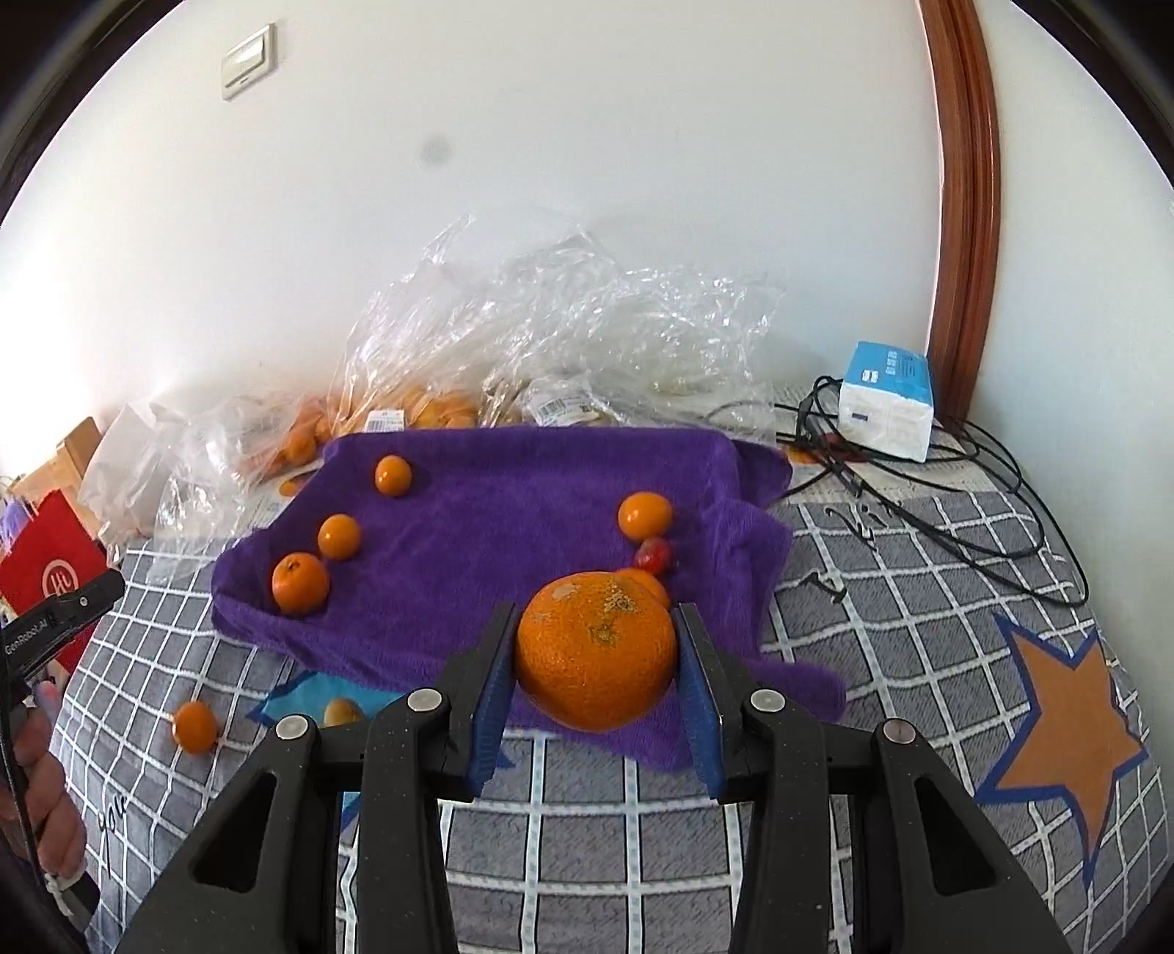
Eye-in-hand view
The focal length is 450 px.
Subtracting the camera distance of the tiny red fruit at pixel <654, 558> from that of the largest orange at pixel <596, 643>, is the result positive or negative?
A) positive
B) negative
B)

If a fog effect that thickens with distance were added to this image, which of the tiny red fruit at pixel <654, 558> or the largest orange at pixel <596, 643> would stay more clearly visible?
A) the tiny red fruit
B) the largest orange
B)

